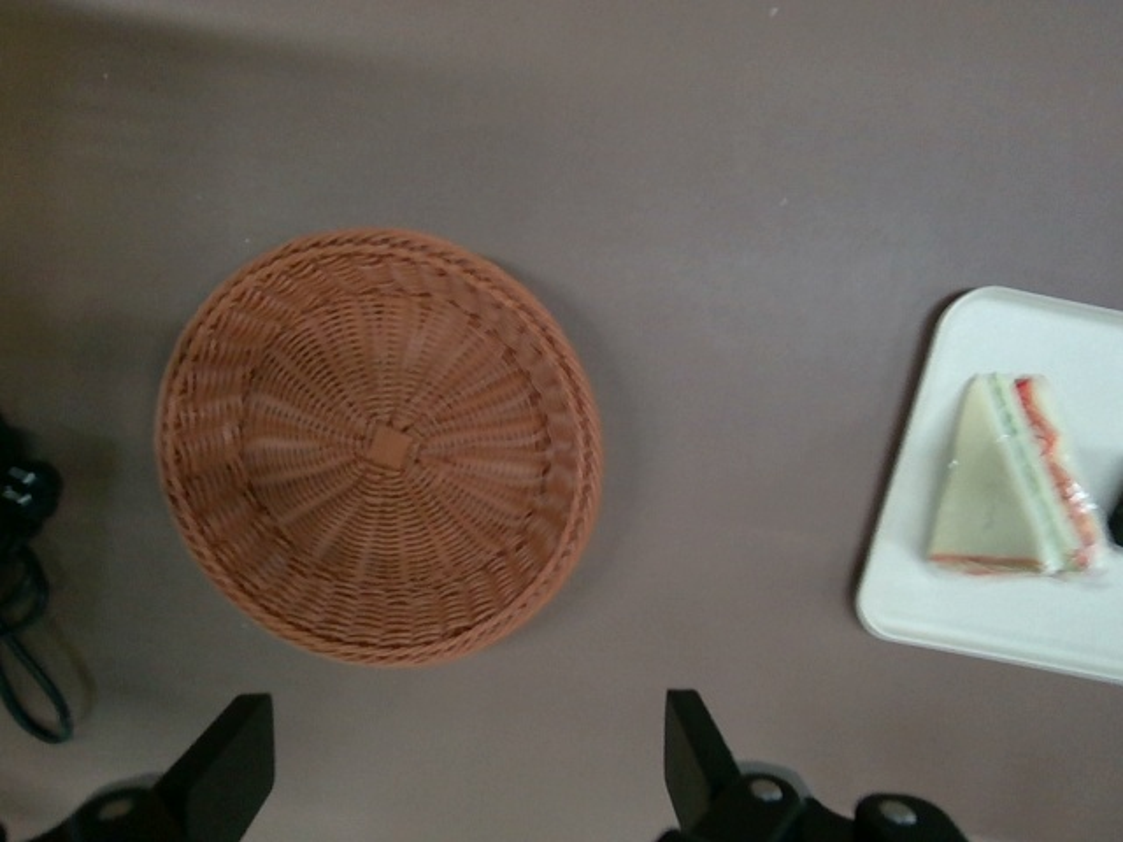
Would the round reddish-brown basket go between two walls 20cm apart?
nope
the depth at the round reddish-brown basket? Measure in cm. Roughly is fine.
48cm
